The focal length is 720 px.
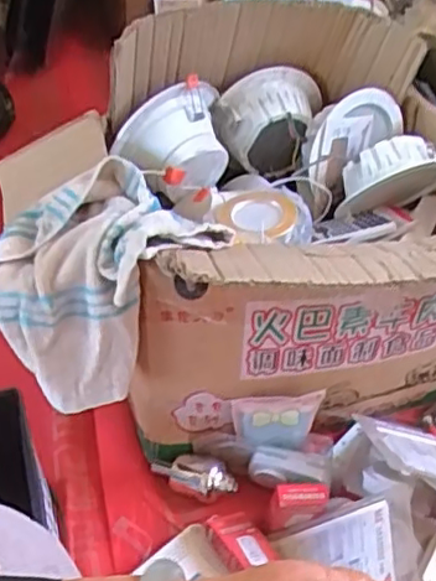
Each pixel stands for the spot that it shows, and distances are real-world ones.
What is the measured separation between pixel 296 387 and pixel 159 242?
0.304 m

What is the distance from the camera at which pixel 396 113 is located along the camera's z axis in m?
0.990

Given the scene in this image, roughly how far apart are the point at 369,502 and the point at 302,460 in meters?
0.108

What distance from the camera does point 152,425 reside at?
906 mm

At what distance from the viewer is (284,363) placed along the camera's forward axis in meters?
0.843

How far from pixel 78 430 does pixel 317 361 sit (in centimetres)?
35.1

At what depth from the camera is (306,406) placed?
33.55 inches

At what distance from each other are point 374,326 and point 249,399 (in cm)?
17.2

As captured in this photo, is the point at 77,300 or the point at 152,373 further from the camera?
the point at 152,373

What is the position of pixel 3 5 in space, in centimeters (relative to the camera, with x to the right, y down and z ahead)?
(-52.0, -68.8, 183.4)

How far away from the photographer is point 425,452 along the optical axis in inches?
33.40

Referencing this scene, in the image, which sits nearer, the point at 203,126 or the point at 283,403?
the point at 283,403

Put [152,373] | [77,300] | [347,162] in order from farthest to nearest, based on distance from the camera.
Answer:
[347,162] > [152,373] > [77,300]

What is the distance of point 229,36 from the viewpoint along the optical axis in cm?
90.4

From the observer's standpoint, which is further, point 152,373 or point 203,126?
point 203,126

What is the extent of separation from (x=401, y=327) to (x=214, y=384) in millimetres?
233

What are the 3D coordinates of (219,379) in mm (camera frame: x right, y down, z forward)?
(2, 106, 851)

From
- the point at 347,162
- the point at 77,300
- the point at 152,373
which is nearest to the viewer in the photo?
the point at 77,300

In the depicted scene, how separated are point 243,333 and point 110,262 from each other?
0.584 ft

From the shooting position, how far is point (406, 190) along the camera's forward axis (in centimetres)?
98.5

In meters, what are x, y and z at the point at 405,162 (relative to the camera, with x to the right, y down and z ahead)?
(0.235, -0.159, 0.902)

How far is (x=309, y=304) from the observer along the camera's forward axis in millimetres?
786

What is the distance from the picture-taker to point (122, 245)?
0.688 meters
